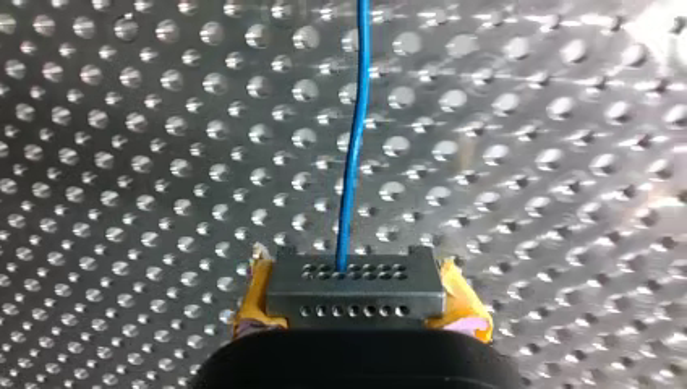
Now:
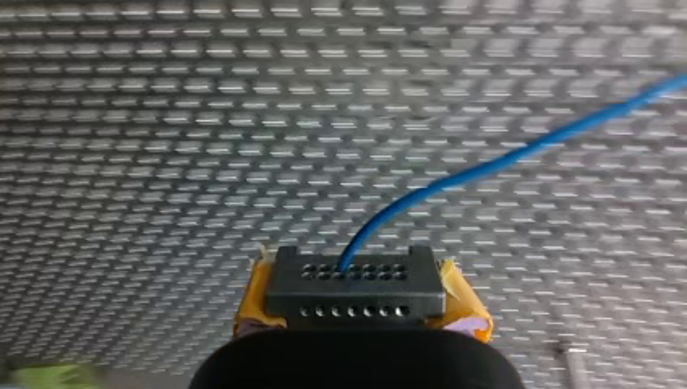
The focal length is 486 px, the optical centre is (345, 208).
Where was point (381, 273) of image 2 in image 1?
on the gripper
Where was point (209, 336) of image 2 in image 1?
out of view
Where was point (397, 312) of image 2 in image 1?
moved
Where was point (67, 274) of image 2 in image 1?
out of view
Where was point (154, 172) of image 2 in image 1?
out of view
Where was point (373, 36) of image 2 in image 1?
out of view
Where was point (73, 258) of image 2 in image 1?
out of view
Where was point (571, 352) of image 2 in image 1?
out of view
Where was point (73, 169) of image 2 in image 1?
out of view
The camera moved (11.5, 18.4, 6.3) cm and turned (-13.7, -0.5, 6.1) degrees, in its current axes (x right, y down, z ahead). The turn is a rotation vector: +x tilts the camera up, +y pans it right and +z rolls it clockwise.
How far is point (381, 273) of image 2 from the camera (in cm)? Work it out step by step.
Same point in image 1: it moves with the camera, so can't triangulate
Depth ≈ 11.6 cm
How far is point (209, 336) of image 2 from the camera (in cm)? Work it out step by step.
Same point in image 1: out of view, so can't triangulate
Depth ≈ 42.2 cm
